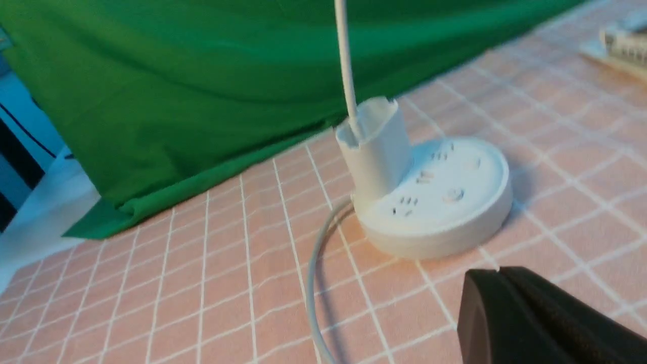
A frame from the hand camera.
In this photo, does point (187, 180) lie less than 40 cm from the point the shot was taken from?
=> no
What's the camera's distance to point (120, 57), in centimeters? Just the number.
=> 54.5
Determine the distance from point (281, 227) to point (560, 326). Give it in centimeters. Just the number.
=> 38.6
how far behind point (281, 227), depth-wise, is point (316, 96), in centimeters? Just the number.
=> 13.0
